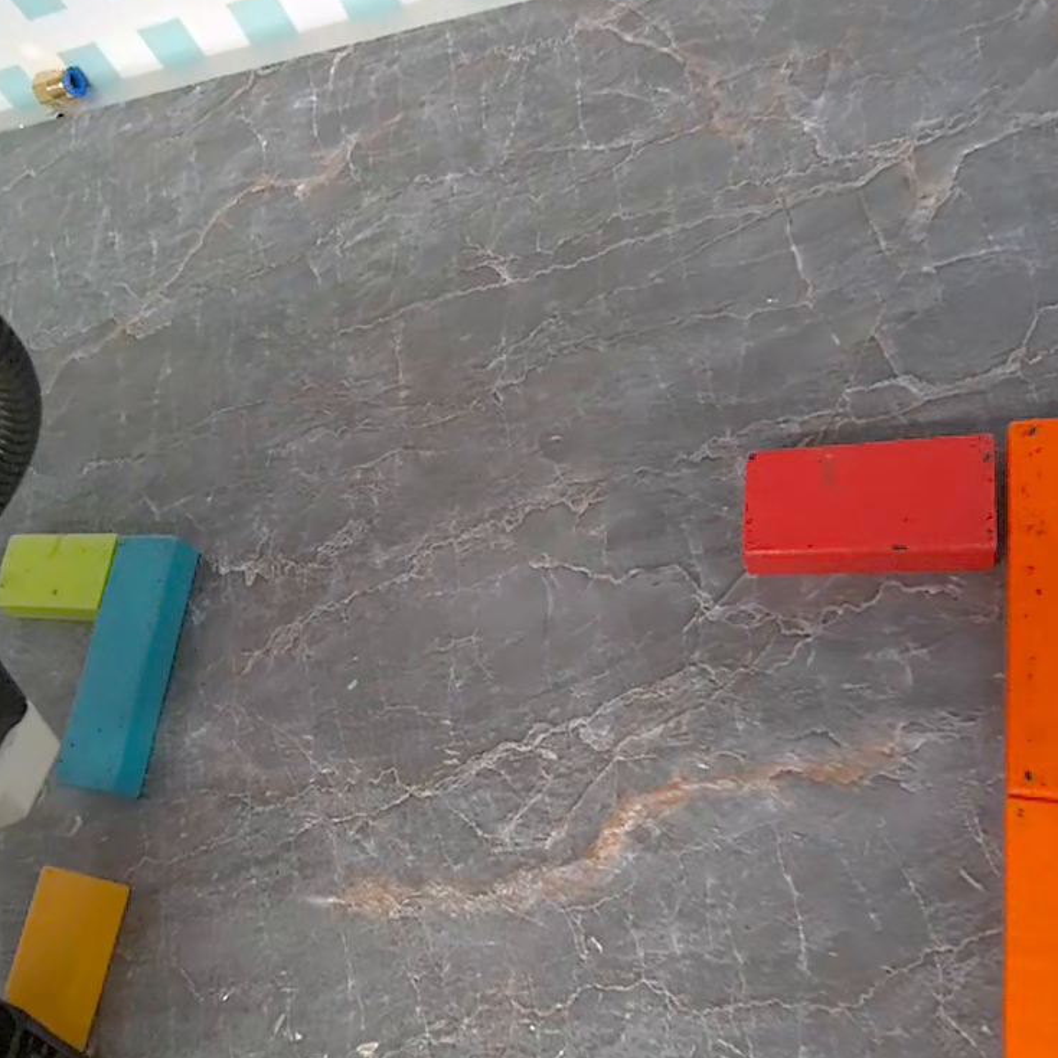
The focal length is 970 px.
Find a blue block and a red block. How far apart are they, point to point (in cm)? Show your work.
Blue block: at (154, 567), depth ≈ 35.8 cm
Red block: at (856, 506), depth ≈ 25.5 cm
Gap in the image plane ≈ 21.4 cm
Depth gap = 35.8 - 25.5 = 10.3 cm
Distance = √(gap in the image plane² + depth gap²) = √(21.4² + 10.3²) = 23.7 cm
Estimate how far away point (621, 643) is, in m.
0.29
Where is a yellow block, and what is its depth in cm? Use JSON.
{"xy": [78, 908], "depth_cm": 33.6}
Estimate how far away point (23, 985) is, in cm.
33.3
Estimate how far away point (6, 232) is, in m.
0.50
